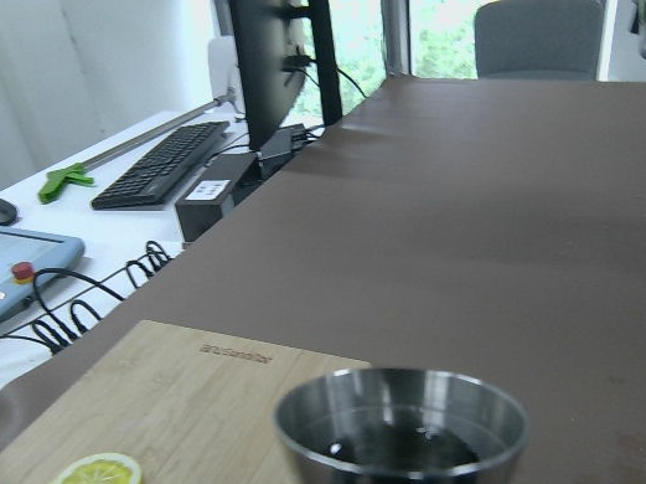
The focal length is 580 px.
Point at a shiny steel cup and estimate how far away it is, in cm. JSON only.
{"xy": [401, 456], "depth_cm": 12.7}
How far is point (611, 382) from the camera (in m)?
0.469
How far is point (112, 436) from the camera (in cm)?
43.9
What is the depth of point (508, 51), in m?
2.070
